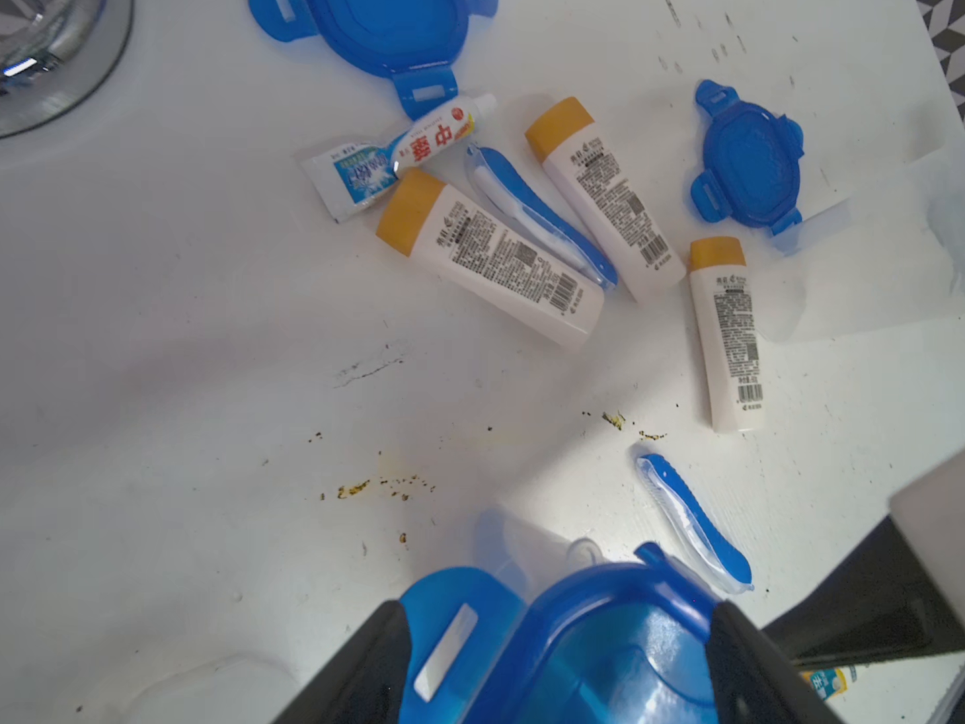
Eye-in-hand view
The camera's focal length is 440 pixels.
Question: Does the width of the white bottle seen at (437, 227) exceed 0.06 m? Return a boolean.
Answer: false

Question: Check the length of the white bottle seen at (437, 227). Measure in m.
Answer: 0.122

